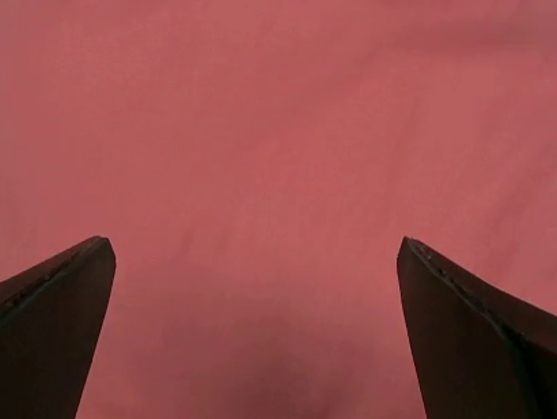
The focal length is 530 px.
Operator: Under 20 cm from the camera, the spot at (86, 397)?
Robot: No.
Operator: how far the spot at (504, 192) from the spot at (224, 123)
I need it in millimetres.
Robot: 184 mm.
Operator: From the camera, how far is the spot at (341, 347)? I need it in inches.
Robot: 12.9 in.
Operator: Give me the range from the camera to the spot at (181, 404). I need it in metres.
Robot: 0.325 m.
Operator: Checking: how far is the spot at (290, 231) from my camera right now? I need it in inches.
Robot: 13.2 in.
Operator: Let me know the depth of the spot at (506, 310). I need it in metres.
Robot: 0.094 m.
